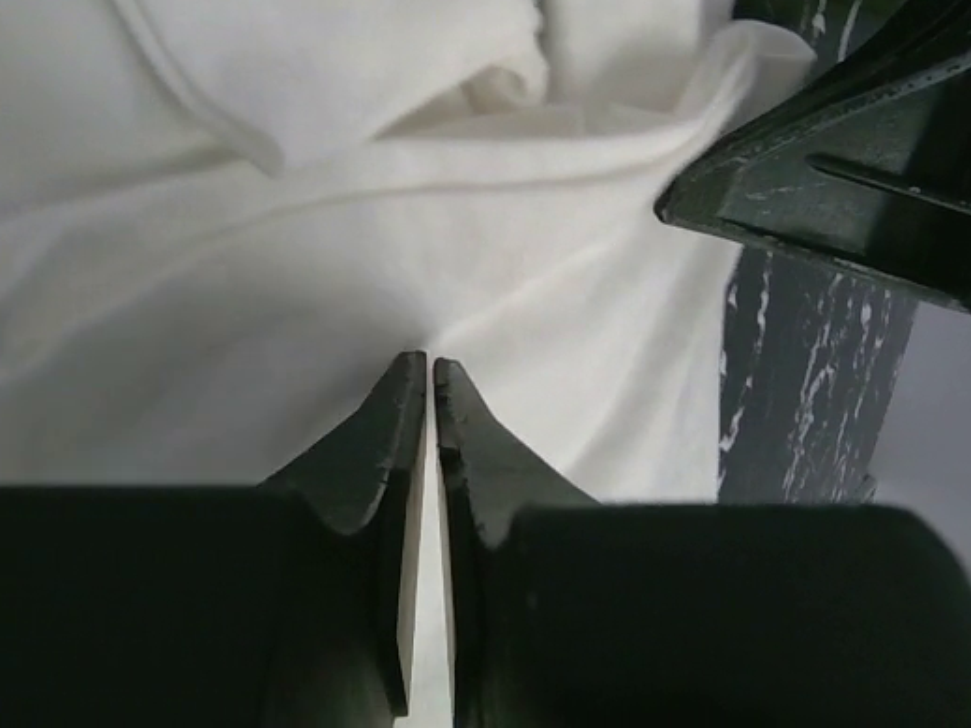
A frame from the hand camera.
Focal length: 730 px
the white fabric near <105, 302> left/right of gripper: left
